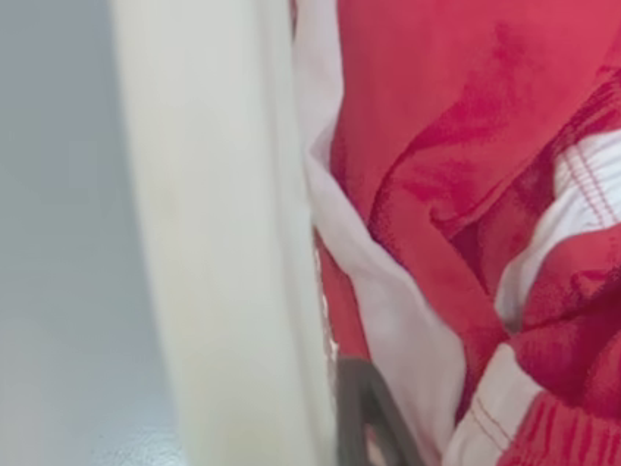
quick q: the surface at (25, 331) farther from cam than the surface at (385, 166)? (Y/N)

Y

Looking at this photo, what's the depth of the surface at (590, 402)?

151 millimeters

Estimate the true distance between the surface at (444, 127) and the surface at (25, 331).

109 millimeters

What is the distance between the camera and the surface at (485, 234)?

163 millimeters

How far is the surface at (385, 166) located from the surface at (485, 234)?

31 millimeters

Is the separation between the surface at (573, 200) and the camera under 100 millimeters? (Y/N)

N

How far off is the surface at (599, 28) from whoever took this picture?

144 millimeters

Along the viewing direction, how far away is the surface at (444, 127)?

150 millimeters

